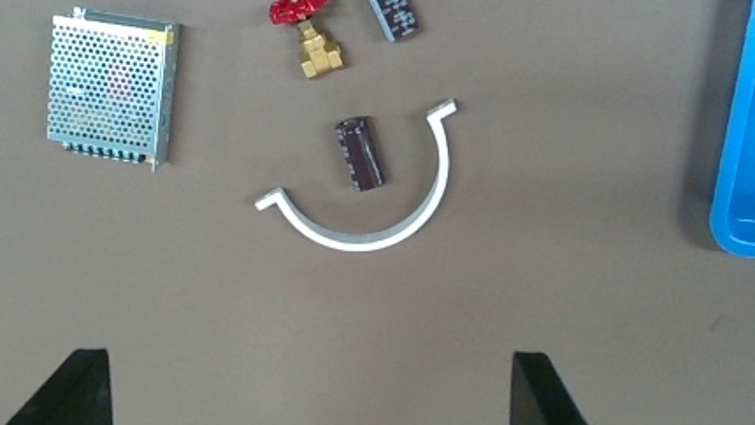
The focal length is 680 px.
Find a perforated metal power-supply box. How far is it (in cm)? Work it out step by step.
Location: (111, 62)
Edge pixels: (103, 157), (117, 14)
Span in pixels = √((117 - 103)² + (157 - 14)²) = 144 px
Actual span ≈ 12.7 cm
Depth = focal length · actual span / span in pixels = 680 · 12.7 / 144 = 60.0 cm
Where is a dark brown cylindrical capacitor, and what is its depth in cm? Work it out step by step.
Location: (353, 132)
Edge pixels: (350, 118), (369, 187)
Span in pixels = √((369 - 350)² + (187 - 118)²) = 72 px
Actual span ≈ 6.4 cm
Depth = focal length · actual span / span in pixels = 680 · 6.4 / 72 = 60.4 cm
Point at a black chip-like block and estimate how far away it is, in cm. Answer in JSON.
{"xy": [388, 0], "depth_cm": 57.0}
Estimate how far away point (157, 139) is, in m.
0.59
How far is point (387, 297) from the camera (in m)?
0.65
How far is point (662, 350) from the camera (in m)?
0.64
